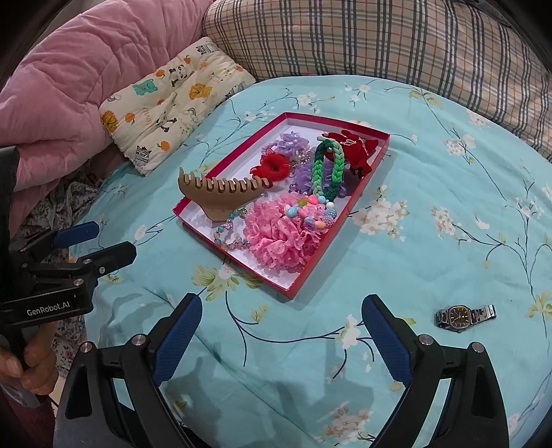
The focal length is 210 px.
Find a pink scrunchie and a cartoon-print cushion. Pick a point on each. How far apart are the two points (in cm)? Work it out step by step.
Pink scrunchie: at (280, 241), depth ≈ 20.8 cm
Cartoon-print cushion: at (152, 115), depth ≈ 38.6 cm
Gap in the image plane ≈ 43.0 cm
Depth gap = 38.6 - 20.8 = 17.8 cm
Straight-line distance = √(gap in the image plane² + depth gap²) = √(43.0² + 17.8²) = 46.5 cm
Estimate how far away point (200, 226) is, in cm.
28.5
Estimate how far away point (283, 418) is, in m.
0.14
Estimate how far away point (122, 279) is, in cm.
25.7
